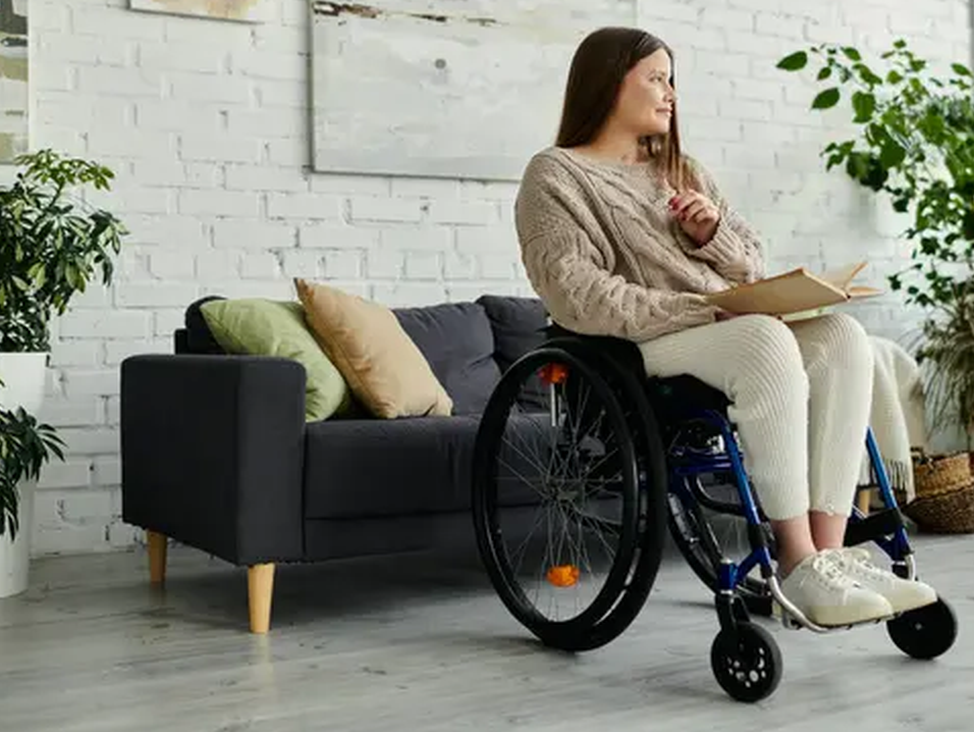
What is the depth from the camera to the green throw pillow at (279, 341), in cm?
299.6
